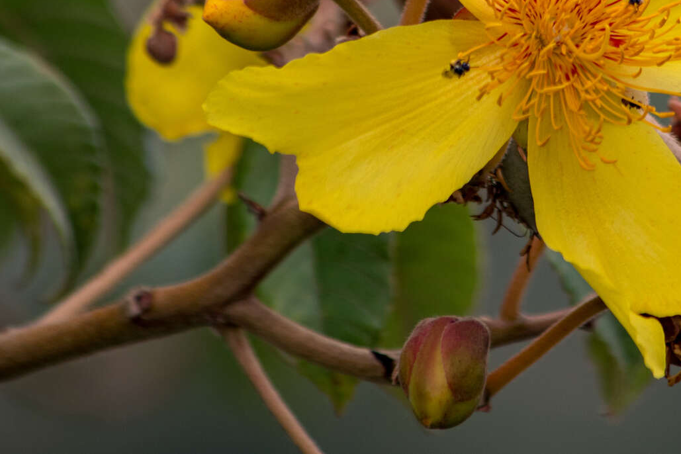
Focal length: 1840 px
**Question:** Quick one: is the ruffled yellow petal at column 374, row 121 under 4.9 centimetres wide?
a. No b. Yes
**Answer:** b.

